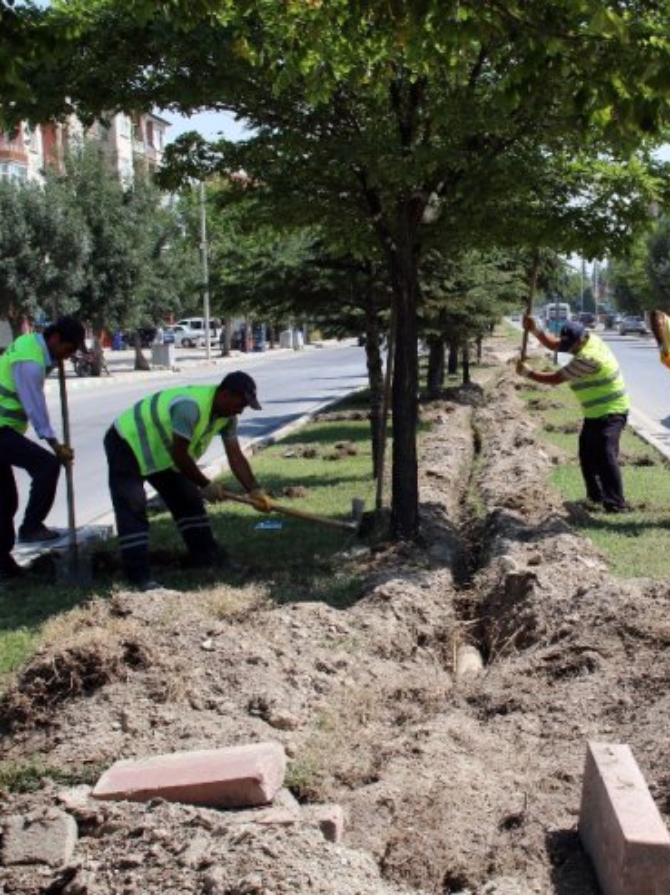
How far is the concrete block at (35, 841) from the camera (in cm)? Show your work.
Endpoints: (2, 837), (77, 837)
True size ≈ 22.9 cm
Size in the image = 77 − 2 = 75 px
Focal length ≈ 1250 px
Distance = focal length × true size / size in the image = 1250 × 22.9 / 75 = 381.7 cm
